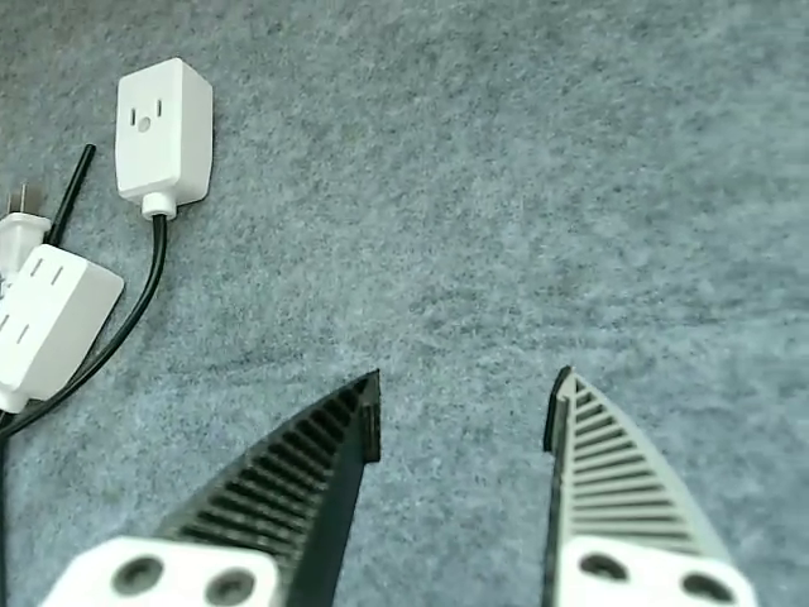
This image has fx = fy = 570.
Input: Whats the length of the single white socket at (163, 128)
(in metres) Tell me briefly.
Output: Along its longest axis, the single white socket at (163, 128) measures 0.056 metres.
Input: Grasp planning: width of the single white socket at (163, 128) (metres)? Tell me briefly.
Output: The single white socket at (163, 128) is approximately 0.033 metres in width.
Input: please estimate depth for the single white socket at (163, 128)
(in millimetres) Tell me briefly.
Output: The range from the camera to the single white socket at (163, 128) is 198 millimetres.
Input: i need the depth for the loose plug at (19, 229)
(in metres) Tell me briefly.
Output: The loose plug at (19, 229) sits 0.215 metres from the camera.
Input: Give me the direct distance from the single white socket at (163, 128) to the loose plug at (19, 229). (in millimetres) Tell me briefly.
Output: Straight-line distance, the single white socket at (163, 128) to the loose plug at (19, 229): 71 millimetres.
